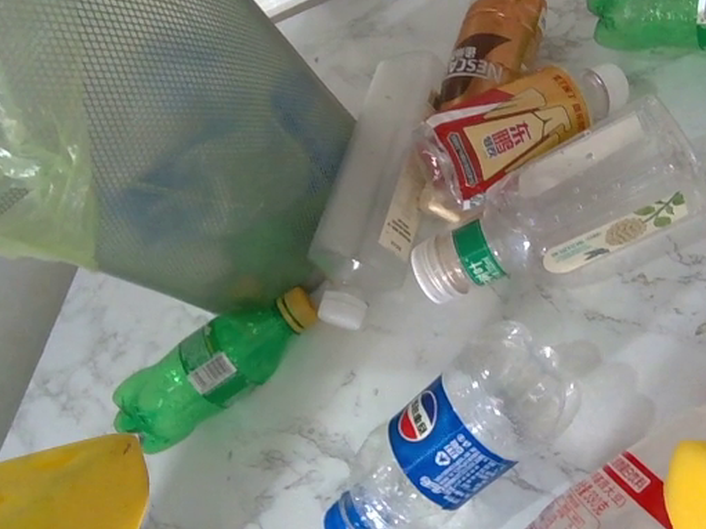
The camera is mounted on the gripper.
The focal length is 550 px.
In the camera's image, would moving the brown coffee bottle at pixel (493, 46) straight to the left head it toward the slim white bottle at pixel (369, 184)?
Yes.
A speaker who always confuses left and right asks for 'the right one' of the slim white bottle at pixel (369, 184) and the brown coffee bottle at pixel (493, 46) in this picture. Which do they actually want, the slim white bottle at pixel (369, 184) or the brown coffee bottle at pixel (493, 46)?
The slim white bottle.
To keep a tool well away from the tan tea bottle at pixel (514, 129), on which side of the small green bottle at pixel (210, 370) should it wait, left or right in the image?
Left.
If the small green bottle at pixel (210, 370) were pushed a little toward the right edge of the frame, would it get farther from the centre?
No.
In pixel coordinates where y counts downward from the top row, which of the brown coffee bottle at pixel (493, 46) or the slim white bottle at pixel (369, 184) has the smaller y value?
The brown coffee bottle.
